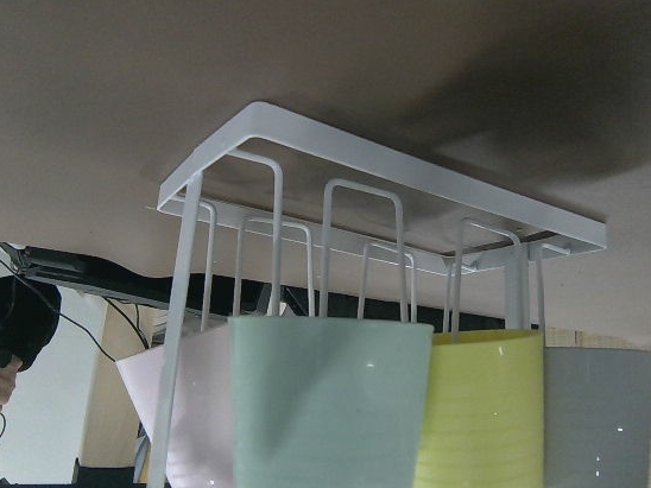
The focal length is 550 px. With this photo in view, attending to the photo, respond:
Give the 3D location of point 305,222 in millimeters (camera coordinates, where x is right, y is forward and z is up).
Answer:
(-13, 360, 14)

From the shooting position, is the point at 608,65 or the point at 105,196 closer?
the point at 608,65

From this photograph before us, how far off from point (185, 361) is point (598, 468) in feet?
0.625

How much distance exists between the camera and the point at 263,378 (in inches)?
6.80

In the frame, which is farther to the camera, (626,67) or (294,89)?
(294,89)

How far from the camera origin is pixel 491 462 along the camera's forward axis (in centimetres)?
21.4

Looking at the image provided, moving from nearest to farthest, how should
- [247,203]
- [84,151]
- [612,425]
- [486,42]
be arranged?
[486,42] → [612,425] → [84,151] → [247,203]

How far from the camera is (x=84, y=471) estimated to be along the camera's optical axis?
103.8 cm

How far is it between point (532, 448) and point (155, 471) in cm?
15.2

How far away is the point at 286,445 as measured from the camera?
169mm

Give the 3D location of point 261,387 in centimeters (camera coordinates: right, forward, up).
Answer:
(-2.0, 17.3, -4.5)

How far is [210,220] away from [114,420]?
90.8cm

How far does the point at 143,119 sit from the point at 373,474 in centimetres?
16.6

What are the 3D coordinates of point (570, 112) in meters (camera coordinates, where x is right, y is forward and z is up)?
(0.088, 0.196, 0.047)

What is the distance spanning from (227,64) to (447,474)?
6.85 inches

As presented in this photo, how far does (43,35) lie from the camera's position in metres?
0.178

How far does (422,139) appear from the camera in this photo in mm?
230

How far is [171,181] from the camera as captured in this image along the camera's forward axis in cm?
29.2

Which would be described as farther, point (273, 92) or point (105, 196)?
point (105, 196)

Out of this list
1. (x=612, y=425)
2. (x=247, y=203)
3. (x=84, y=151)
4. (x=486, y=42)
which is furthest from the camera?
(x=247, y=203)

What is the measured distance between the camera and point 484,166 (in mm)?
252

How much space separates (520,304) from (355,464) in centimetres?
22.4

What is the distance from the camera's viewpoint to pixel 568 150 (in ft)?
0.744
